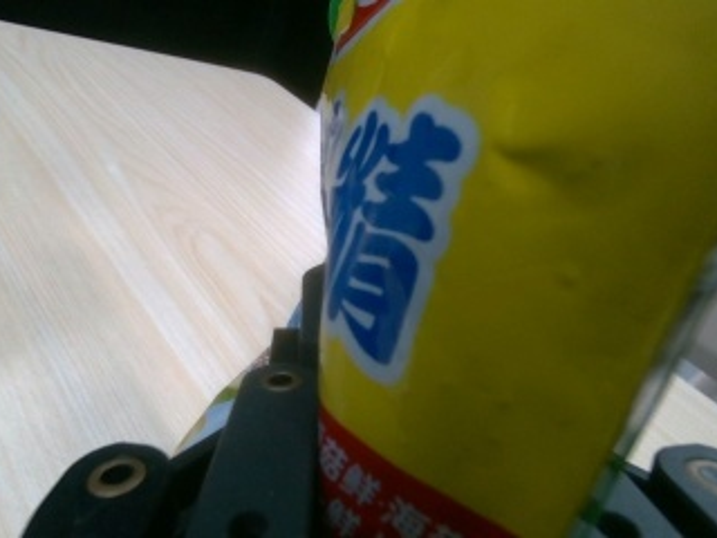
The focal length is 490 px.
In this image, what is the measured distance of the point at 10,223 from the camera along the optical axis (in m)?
0.243

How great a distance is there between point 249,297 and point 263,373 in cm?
20.4

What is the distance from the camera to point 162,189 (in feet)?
1.098

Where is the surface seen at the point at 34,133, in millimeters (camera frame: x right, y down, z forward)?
(-227, -95, 321)

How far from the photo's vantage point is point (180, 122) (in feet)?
1.445

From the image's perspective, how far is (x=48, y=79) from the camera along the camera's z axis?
39.4cm

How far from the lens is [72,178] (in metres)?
0.299

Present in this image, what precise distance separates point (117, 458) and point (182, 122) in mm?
431

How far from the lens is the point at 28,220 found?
251mm

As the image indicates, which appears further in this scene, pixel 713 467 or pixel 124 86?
pixel 124 86

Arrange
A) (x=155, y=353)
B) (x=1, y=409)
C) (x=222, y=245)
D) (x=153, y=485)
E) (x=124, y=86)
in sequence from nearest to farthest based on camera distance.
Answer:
1. (x=153, y=485)
2. (x=1, y=409)
3. (x=155, y=353)
4. (x=222, y=245)
5. (x=124, y=86)

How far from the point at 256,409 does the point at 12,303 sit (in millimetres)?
191

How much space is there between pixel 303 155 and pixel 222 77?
0.198 meters

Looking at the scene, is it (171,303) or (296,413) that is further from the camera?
(171,303)

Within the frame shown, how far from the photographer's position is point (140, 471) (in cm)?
6.3

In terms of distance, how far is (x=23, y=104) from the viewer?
1.136 ft

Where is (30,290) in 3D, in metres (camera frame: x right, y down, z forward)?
(-0.154, 0.010, 0.215)

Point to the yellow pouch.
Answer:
(536,279)
